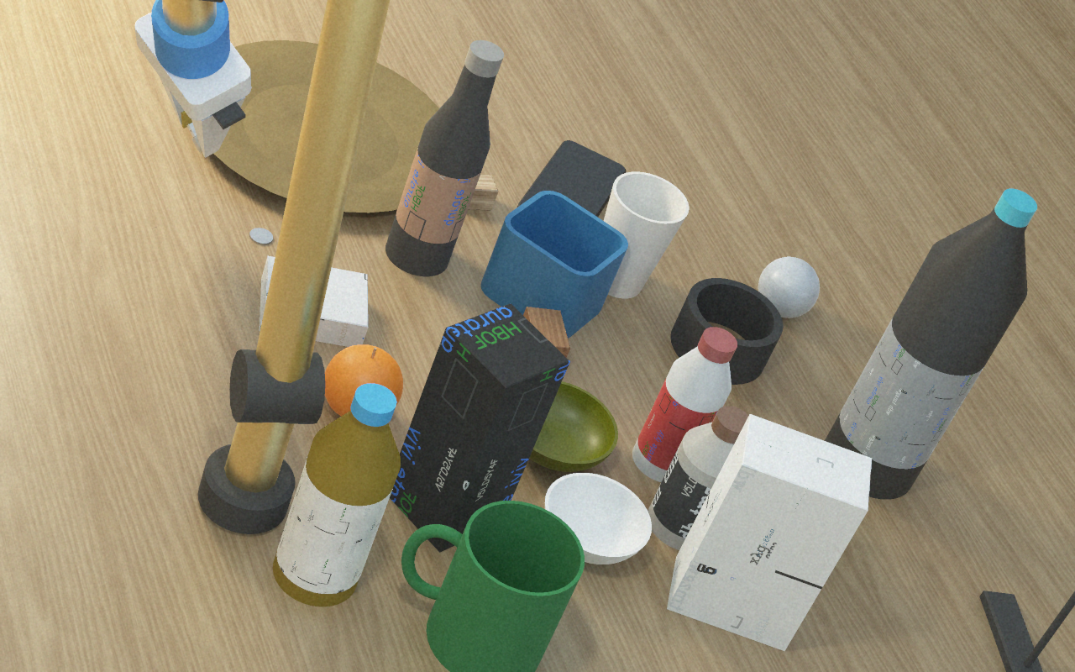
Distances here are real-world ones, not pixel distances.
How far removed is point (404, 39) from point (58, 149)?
44.4 cm

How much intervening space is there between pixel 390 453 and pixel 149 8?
0.764 meters

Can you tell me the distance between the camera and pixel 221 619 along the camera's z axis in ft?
4.834

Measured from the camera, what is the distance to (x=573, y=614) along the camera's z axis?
5.190ft

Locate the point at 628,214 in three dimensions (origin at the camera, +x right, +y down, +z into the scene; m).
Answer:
(0.083, -0.110, 1.829)

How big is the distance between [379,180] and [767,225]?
41.4 cm

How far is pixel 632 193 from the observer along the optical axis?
1888 millimetres

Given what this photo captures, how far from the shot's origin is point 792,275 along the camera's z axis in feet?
6.279

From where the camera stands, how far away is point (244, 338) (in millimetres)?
1702

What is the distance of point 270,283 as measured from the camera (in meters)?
1.435

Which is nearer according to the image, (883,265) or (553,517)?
(553,517)

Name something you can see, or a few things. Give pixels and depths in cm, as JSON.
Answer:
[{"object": "bottle", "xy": [685, 401], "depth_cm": 166.8}]

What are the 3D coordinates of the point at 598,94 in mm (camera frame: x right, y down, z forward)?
(65, -257, 2149)

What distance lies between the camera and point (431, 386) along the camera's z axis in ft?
5.036

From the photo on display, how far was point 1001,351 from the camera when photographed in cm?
202.2

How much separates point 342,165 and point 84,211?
0.462m

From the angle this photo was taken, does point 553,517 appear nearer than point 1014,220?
Yes

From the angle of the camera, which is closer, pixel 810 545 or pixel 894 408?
pixel 810 545
